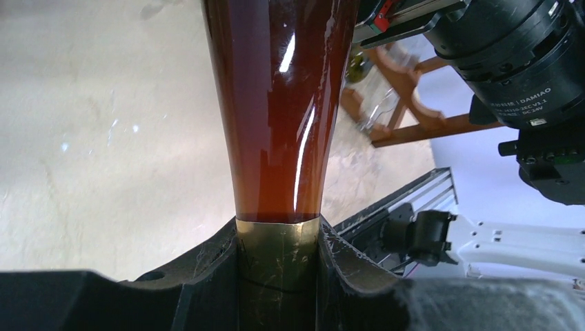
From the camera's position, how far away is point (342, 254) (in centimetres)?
8.8

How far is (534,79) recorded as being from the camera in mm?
153

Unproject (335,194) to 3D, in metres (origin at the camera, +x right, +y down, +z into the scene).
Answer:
(0.069, 0.047, 0.531)

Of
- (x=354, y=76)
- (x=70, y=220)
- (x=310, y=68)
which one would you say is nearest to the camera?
(x=310, y=68)

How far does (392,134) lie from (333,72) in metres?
0.506

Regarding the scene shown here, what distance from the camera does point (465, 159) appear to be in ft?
2.341

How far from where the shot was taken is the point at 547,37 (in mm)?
143

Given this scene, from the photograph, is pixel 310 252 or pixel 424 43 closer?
pixel 310 252

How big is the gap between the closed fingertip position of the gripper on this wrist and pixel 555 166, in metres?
0.169

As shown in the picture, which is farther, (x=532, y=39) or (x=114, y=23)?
(x=114, y=23)

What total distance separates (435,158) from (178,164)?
2.125 ft

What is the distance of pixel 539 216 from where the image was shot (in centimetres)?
63.1

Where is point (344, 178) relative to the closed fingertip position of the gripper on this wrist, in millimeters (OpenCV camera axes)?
(95, -7, 400)

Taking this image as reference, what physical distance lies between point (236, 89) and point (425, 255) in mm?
478

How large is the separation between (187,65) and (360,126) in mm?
322

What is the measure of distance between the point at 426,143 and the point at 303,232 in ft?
2.298

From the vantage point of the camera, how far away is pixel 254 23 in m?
0.076

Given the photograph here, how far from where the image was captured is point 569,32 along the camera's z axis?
0.142 m

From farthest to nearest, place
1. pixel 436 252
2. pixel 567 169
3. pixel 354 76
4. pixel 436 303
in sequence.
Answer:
pixel 354 76 → pixel 436 252 → pixel 567 169 → pixel 436 303

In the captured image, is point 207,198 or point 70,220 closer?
point 70,220

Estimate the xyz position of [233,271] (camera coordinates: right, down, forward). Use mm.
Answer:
(-16, 26, 76)

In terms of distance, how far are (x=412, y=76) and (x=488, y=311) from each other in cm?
45.9

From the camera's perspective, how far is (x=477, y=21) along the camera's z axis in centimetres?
13.5

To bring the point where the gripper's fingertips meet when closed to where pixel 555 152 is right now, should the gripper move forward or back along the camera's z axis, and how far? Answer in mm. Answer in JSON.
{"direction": "forward", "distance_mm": 27}

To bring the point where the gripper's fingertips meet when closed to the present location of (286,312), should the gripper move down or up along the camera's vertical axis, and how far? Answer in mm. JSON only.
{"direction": "down", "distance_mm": 24}

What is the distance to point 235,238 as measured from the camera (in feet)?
0.339

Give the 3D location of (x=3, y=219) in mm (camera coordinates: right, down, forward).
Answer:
(-278, 49, 279)
